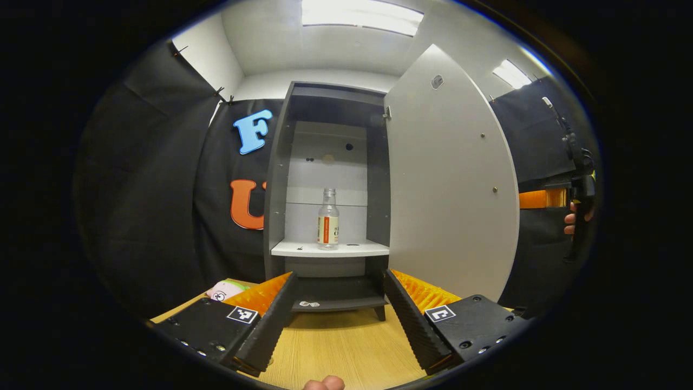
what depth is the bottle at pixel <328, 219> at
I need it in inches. Approximately 18.9 in.
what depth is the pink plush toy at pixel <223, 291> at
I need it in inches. Approximately 16.6 in.
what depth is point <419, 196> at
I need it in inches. Approximately 14.6 in.
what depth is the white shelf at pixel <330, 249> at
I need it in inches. Approximately 17.9 in.
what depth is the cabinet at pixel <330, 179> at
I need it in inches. Approximately 29.0 in.
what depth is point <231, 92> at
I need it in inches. Approximately 54.3 in.
